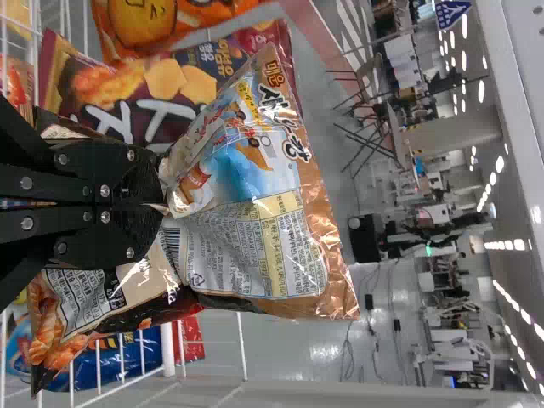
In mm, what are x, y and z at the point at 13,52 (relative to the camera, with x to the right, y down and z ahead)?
(-233, -133, 295)

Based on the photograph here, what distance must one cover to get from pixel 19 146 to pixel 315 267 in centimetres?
13.1

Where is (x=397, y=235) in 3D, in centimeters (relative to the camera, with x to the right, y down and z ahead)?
(151.2, 41.2, 416.1)

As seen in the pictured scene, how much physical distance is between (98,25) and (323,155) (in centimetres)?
377.8

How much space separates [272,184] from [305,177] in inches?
0.90

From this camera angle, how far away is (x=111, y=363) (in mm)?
353

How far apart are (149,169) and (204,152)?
0.03m

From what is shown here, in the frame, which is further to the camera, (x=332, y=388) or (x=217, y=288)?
(x=332, y=388)

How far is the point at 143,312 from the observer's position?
177 mm

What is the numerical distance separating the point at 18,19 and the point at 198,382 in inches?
14.89

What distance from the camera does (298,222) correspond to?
0.17 metres

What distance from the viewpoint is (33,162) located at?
0.11 metres

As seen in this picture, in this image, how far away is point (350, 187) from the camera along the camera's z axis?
4601mm

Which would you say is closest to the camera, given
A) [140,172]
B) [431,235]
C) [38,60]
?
[140,172]

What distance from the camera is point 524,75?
0.23 metres

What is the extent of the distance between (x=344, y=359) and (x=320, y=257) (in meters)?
3.55

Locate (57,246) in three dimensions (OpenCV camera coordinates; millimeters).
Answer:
(-76, 15, 115)

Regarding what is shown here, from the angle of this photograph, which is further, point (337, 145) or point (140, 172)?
point (337, 145)

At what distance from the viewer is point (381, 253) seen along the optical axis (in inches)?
157.19

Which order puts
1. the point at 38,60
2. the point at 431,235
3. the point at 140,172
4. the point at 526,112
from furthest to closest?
the point at 431,235 → the point at 38,60 → the point at 526,112 → the point at 140,172

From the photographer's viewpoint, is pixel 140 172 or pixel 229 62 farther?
pixel 229 62

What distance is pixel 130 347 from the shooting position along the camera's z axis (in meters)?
0.36

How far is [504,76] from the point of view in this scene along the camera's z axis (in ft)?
0.77
